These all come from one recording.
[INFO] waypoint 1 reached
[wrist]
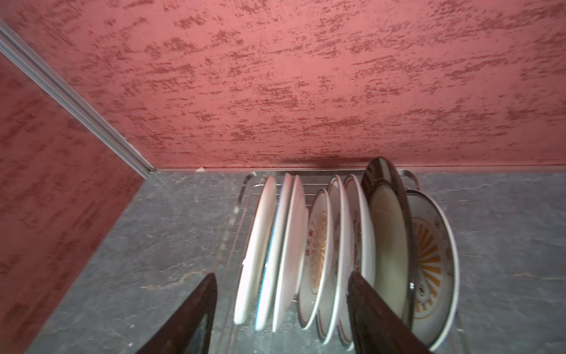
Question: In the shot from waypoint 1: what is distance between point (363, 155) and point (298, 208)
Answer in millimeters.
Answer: 307 millimeters

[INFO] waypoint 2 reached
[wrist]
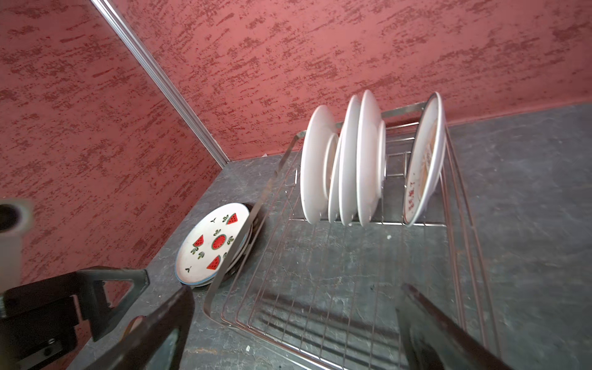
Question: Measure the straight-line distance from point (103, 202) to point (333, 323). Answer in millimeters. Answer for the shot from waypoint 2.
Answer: 681 millimeters

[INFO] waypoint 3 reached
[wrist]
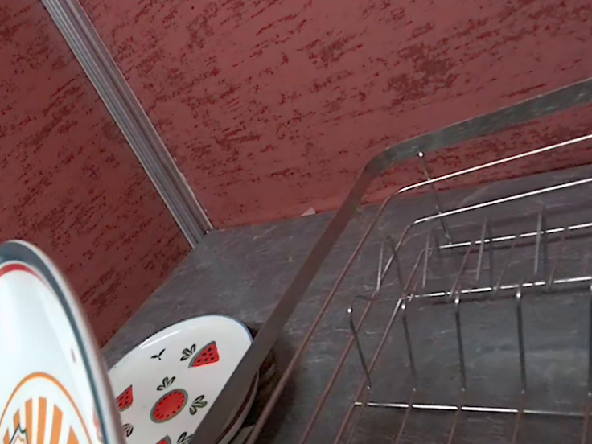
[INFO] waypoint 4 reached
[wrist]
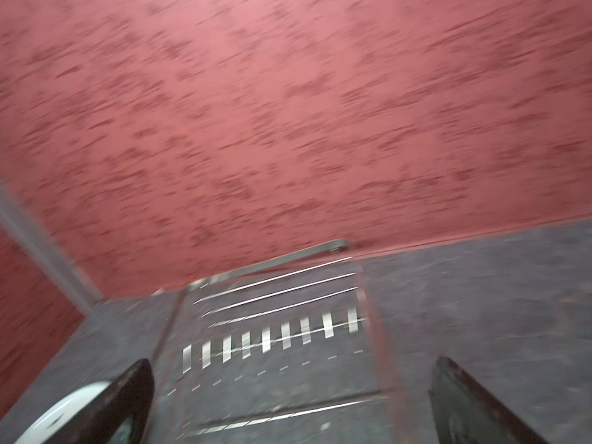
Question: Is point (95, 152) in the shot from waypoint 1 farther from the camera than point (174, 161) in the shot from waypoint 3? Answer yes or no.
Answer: no

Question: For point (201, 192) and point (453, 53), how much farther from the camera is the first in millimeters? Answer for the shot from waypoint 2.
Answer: 448 millimeters

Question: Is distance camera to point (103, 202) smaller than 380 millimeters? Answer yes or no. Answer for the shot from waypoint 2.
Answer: no

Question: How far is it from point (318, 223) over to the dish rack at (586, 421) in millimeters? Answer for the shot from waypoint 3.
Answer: 416 millimeters

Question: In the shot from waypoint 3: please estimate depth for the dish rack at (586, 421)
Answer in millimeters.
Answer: 348 millimeters

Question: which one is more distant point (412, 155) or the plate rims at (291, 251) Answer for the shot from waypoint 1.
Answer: point (412, 155)

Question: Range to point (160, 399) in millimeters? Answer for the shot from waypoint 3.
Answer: 497 millimeters

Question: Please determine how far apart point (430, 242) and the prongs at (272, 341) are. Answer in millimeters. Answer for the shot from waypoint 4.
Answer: 350 millimeters

